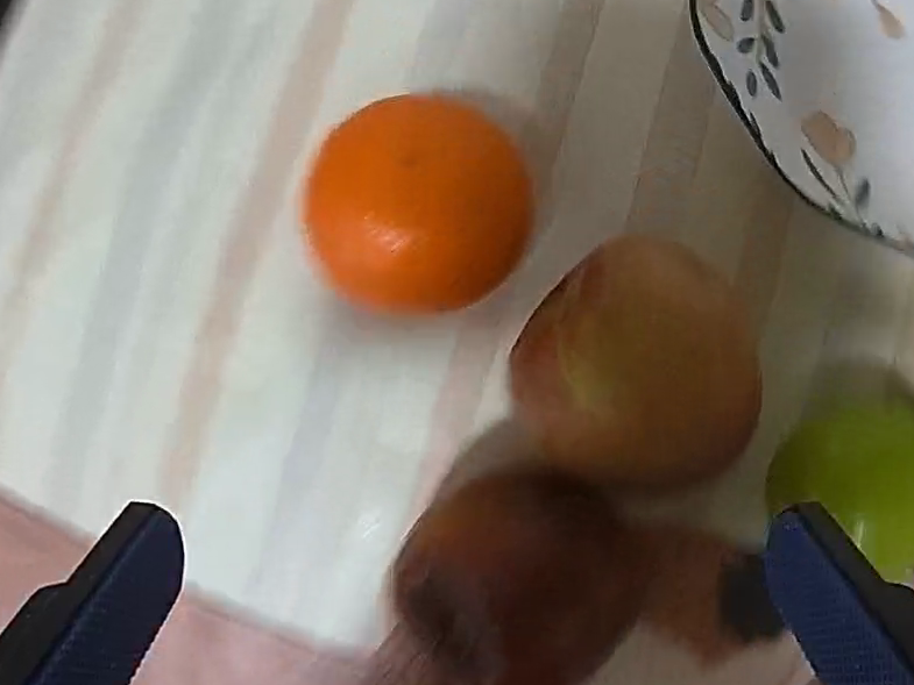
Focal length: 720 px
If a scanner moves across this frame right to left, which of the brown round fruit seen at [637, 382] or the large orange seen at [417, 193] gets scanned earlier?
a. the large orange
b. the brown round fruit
b. the brown round fruit
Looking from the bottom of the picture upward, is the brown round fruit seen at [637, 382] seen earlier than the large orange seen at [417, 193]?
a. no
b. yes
b. yes
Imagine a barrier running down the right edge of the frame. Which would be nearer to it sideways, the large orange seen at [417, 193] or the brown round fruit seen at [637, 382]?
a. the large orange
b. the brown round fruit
b. the brown round fruit
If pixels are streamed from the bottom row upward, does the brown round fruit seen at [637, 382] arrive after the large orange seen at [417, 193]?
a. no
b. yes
a. no
